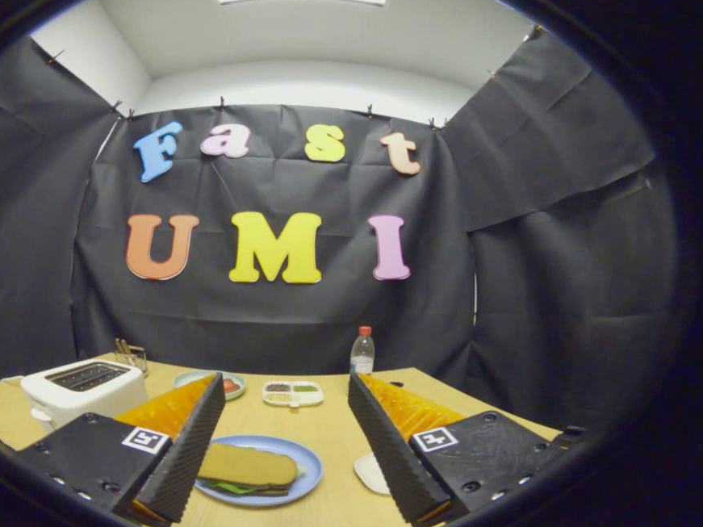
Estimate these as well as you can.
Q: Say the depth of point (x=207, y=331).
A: 84 centimetres
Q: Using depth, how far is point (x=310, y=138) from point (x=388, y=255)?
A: 73 centimetres
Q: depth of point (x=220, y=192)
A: 95 centimetres
